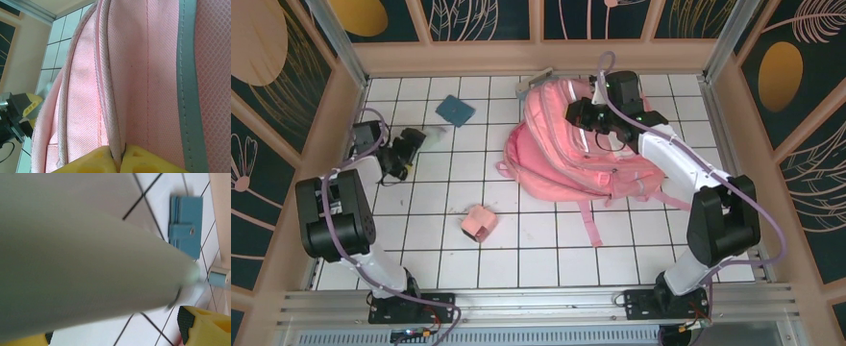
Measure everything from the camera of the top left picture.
Q: From where this photo was taken, how far away is the bag located at (146, 60)?
A: roughly 108 millimetres
Q: If I drew a straight line from the grey strip located at (188, 69) to the bag located at (146, 60), how long would it be?
A: roughly 26 millimetres
Q: Which is closer: the grey strip located at (188, 69), the spot at pixel (4, 161)?
A: the grey strip located at (188, 69)
Q: Given 37 millimetres, is the spot at pixel (163, 155) nearer the camera than that?
A: no
Q: Camera-to-spot at pixel (31, 58) range?
A: roughly 718 millimetres
Q: nearer the camera? the spot at pixel (24, 26) or the spot at pixel (144, 101)
A: the spot at pixel (144, 101)
Q: how far away is the spot at pixel (175, 33) from the camera in this shot
A: roughly 101 millimetres
Q: Tell me the distance from the camera to the spot at pixel (59, 110).
A: roughly 120 millimetres
